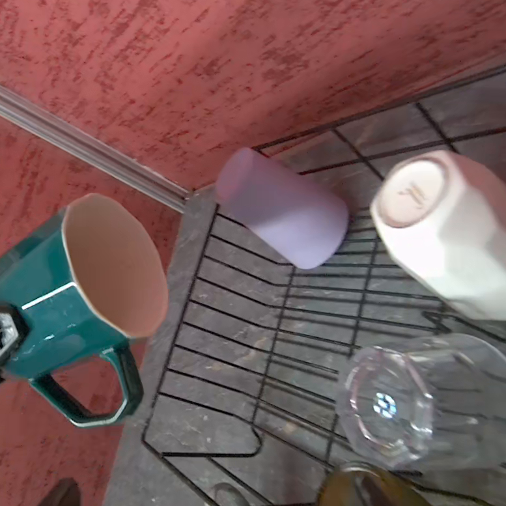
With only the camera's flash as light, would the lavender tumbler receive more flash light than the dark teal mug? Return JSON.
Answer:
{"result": "no"}
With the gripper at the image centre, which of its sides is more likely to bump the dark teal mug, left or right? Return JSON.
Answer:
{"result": "left"}
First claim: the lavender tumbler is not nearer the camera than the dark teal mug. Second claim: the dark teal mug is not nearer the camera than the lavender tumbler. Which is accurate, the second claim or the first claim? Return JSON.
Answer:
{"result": "the first claim"}
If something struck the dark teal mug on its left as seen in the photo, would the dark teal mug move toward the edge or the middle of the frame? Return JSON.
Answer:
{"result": "the middle"}
